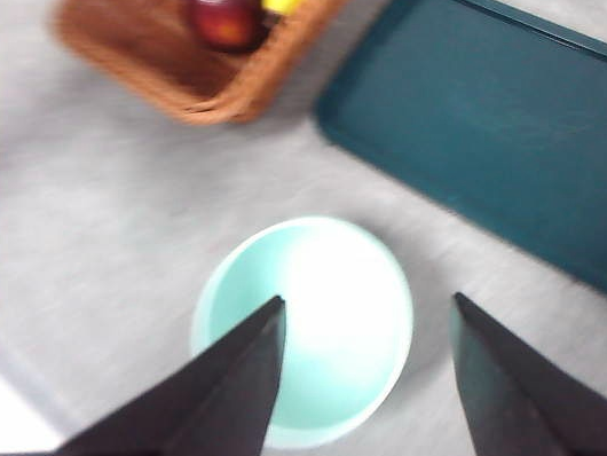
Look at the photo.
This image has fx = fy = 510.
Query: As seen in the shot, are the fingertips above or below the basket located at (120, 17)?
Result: In the shot, the fingertips are below the basket located at (120, 17).
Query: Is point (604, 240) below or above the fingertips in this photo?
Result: Point (604, 240) appears above the fingertips in the photo.
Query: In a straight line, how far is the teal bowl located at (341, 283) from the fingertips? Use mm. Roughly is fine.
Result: Approximately 222 millimeters.
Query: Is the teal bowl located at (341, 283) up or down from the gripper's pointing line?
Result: Shift down.
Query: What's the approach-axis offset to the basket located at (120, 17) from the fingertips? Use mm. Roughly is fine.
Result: The basket located at (120, 17): 356 millimeters.
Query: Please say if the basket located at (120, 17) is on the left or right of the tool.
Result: Confirmed: left.
